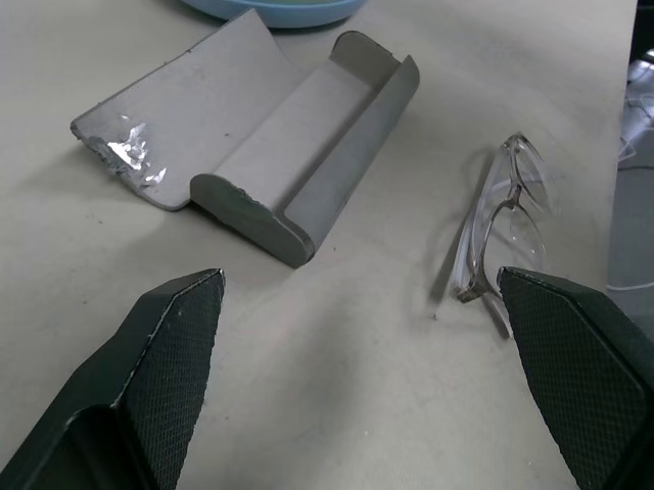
Tell me: the surface at x=143, y=331 or the grey case located at x=276, y=142, which is nearer the camera?

the surface at x=143, y=331

what depth is the surface at x=574, y=330 at
Report lengths in centimeters.

7.0 cm

Tell me how far into the scene the surface at x=557, y=243 sits, measured from the camera. Report lengths in centimeters.

21.3 cm

In this picture, how far from the camera is the surface at x=352, y=292? Report lengths in centimeters.

17.5 cm

